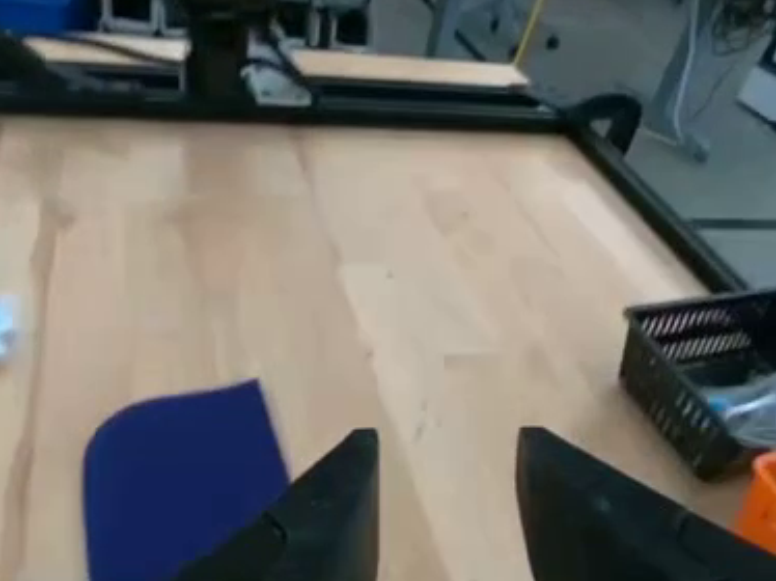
Centering the tool tip on the black bin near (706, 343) calls for a sideways translation of 21 centimeters right.
The range from the camera to the black bin is 46 centimeters.
